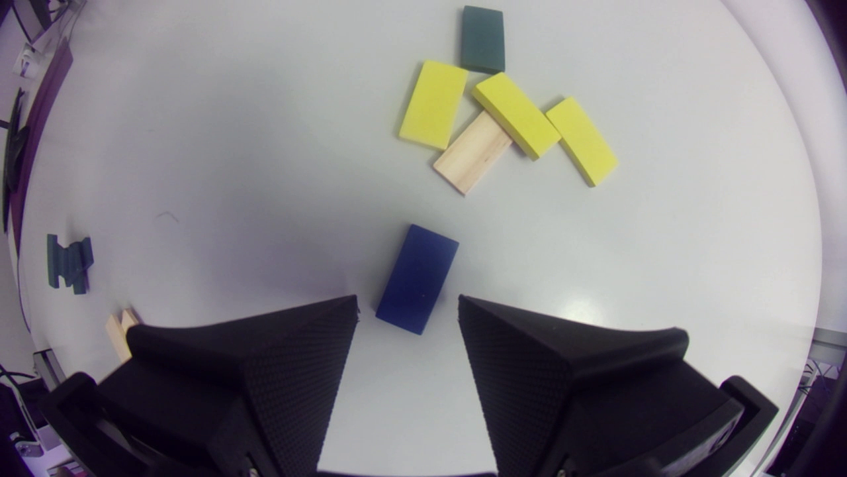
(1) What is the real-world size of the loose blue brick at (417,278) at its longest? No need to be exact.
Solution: around 41 millimeters
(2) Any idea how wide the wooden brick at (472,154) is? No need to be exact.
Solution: around 19 millimeters
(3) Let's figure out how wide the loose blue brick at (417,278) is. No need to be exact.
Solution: around 21 millimeters
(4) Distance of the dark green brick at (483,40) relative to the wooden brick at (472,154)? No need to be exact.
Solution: around 61 millimeters
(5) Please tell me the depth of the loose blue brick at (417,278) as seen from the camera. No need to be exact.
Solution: around 122 millimeters
